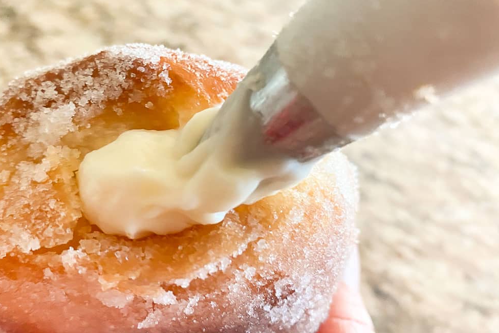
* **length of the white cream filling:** 4.5 centimeters.
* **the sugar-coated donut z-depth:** 15.8 centimeters.
